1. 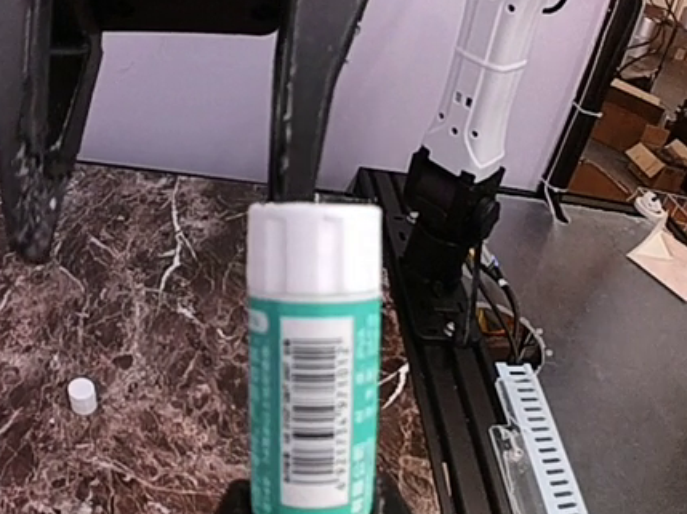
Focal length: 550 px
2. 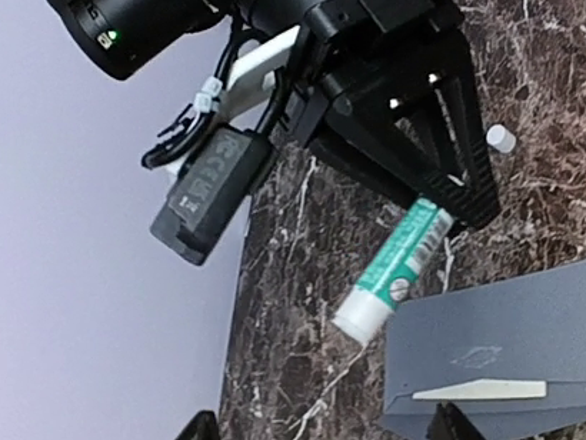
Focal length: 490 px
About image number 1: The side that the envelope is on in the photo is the right.
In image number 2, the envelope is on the right.
